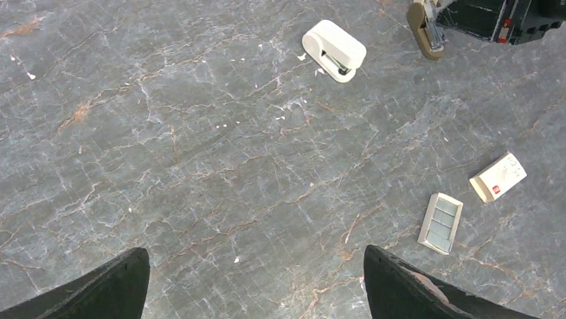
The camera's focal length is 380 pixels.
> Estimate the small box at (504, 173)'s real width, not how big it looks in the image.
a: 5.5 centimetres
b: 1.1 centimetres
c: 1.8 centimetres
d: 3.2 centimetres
d
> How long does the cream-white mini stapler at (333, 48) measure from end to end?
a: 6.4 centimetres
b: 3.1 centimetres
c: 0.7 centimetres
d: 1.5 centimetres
a
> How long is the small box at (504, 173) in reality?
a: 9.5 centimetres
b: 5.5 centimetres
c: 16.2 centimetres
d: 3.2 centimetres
b
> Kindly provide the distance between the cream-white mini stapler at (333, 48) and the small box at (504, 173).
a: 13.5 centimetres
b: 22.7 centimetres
b
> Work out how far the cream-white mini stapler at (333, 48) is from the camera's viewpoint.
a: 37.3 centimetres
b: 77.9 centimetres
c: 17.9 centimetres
a
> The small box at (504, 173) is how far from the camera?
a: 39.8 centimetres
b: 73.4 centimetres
a
